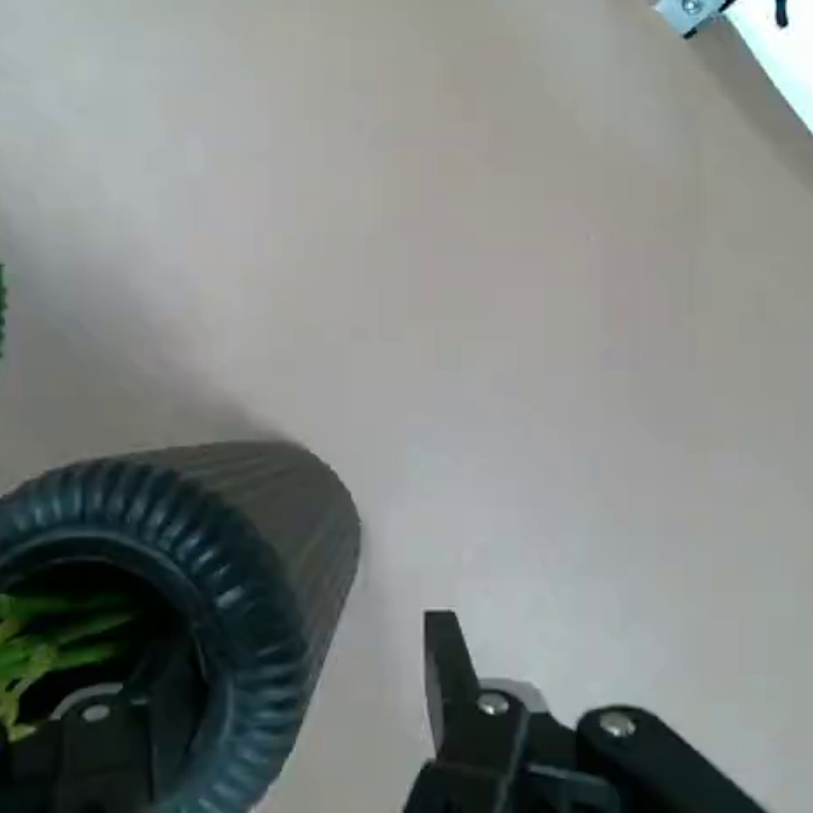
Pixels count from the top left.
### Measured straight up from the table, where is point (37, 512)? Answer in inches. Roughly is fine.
Its height is 8 inches.

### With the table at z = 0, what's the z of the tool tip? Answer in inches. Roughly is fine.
I'd estimate 8 inches.

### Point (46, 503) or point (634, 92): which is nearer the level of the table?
Point (634, 92) is lower.

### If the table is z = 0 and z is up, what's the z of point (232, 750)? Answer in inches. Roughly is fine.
Its height is 8 inches.

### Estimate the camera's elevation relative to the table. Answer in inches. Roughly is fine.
The camera is at 14 inches.

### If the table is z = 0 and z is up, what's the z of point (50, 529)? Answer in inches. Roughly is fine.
It's 8 inches up.

